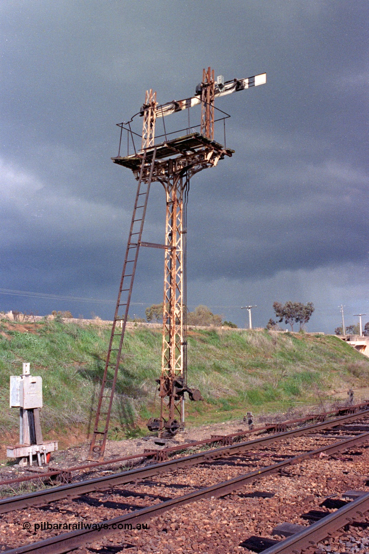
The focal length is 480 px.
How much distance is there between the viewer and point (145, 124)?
1595 centimetres

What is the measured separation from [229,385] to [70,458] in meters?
14.5

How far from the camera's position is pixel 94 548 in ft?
17.3

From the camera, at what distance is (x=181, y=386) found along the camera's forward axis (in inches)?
569

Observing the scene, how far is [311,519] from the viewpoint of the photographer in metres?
6.07

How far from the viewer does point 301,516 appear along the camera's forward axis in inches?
243

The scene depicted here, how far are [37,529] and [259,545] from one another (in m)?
2.73

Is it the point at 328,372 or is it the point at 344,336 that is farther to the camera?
the point at 344,336

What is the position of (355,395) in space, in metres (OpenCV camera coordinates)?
(9.82, 6.78, 27.22)

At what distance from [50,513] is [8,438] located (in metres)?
7.95

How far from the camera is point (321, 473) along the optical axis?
28.2 ft

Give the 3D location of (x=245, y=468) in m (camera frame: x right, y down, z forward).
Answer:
(1.19, 3.70, 9.17)

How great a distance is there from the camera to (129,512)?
6.39 m

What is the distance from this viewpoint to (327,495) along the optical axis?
7223 mm

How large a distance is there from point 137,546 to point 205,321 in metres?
50.8

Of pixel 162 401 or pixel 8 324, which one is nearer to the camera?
pixel 162 401

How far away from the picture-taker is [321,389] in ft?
96.4

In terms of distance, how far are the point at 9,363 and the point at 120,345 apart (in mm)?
8103

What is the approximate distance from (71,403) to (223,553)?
12.6 meters

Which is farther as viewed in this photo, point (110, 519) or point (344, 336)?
point (344, 336)

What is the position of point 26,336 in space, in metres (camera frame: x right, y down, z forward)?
(-6.99, 2.61, 20.98)

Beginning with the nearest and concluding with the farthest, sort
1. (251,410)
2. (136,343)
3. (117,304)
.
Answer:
1. (117,304)
2. (251,410)
3. (136,343)

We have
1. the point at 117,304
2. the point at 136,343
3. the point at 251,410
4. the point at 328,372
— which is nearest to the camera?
the point at 117,304
